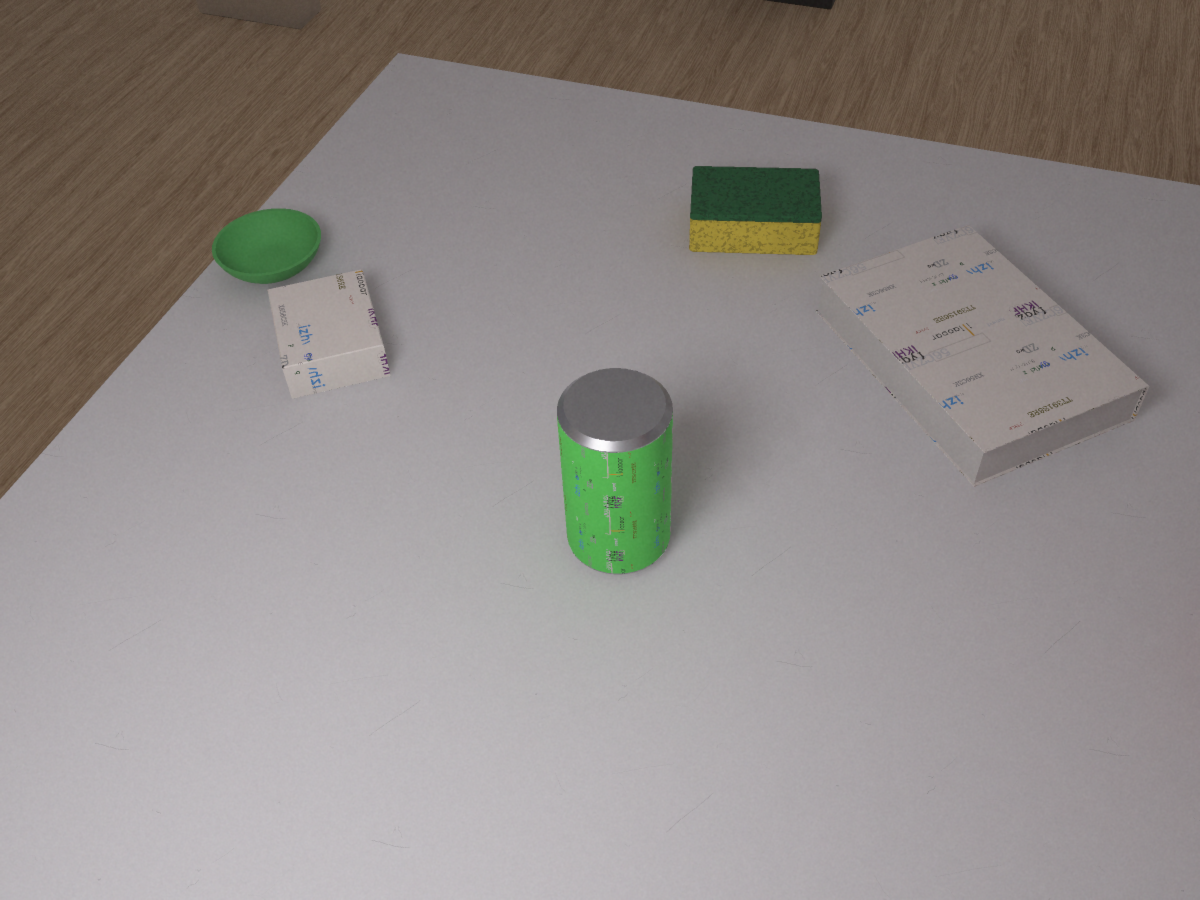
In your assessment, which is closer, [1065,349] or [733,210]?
[1065,349]

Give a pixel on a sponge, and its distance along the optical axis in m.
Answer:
(755, 210), 0.924 m

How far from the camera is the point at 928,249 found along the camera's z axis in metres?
0.892

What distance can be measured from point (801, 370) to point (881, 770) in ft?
1.028

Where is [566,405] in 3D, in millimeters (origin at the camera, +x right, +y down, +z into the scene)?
(-19, -25, 671)

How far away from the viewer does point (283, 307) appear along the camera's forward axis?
874 mm

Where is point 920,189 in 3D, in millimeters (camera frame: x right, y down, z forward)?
(270, -219, 999)

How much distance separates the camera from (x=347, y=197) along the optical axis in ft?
3.336

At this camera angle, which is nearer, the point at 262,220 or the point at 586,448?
the point at 586,448

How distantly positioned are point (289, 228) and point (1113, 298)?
650 mm

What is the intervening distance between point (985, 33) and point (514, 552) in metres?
2.053

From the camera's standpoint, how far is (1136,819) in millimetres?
625

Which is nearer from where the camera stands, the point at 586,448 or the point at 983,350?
the point at 586,448

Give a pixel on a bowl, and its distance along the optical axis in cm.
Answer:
(267,245), 96.9 cm

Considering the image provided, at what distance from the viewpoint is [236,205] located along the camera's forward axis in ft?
6.845

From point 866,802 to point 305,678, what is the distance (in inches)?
12.86

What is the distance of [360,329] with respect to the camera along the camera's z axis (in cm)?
85.5

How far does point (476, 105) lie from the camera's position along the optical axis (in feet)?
3.633

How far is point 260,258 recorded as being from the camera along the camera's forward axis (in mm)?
958
